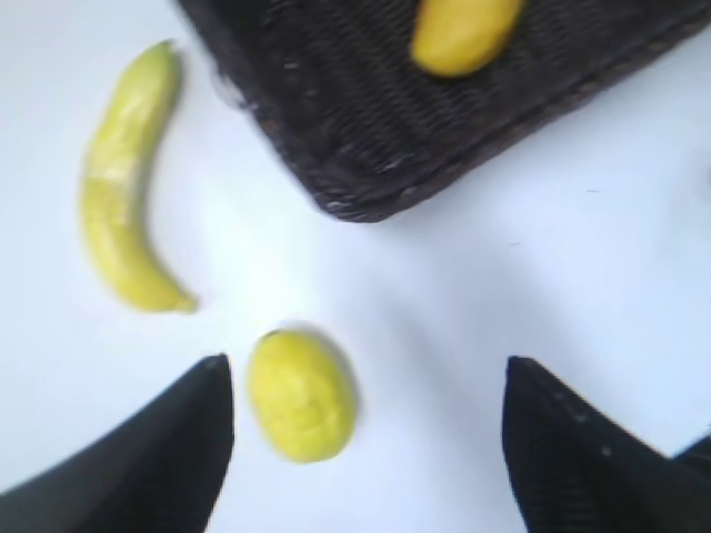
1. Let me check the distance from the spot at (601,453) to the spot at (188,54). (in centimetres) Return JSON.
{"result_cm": 39.3}
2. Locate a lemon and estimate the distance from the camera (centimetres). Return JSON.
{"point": [301, 393], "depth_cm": 33.7}
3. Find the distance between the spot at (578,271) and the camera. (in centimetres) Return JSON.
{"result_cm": 37.2}
